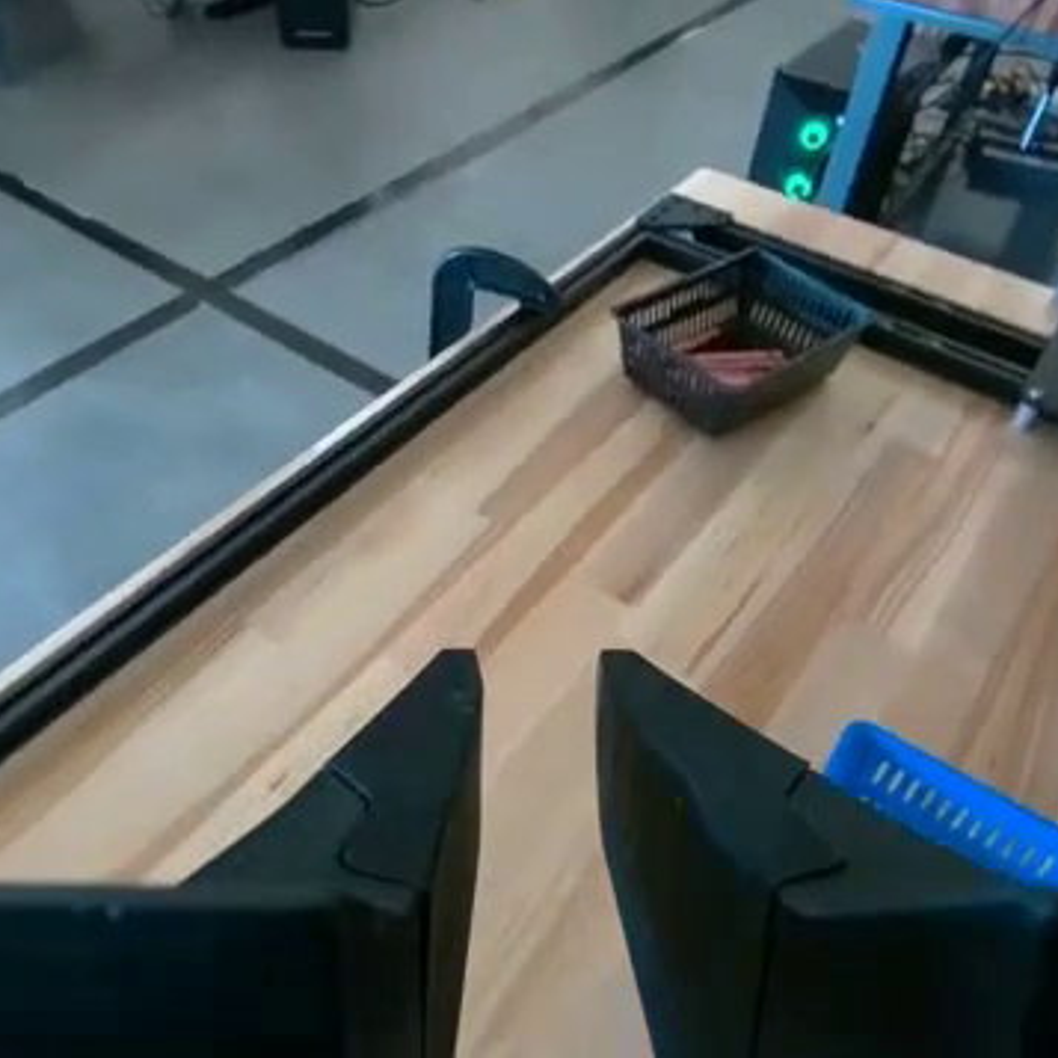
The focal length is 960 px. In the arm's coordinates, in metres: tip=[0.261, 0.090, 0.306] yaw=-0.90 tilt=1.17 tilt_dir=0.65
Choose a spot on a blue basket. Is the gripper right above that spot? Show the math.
Blue basket: at (920, 792)
Where the gripper would land: below the image
Gap right in the image ~ 0.199 m
Gap up in the image ~ 0.160 m
Image right, in the arm's axes = (cos(yaw), sin(yaw)) = (cos(-0.90), sin(-0.90)) = (0.622, -0.783)
Image up, in the arm's axes = (-sin(yaw), cos(yaw)) = (0.783, 0.622)
Move = gap right * image right + gap up * image up = 0.199 * (0.622, -0.783) + 0.160 * (0.783, 0.622) = (0.249, -0.056) m
New position = tip + move = (0.261, 0.090) + (0.249, -0.056) = (0.510, 0.034) m
Length of the move = sqrt(0.249**2 + (-0.056)**2) = 0.255 m
Lined up (within 0.02 m)? 0.255 >= 0.02, so no
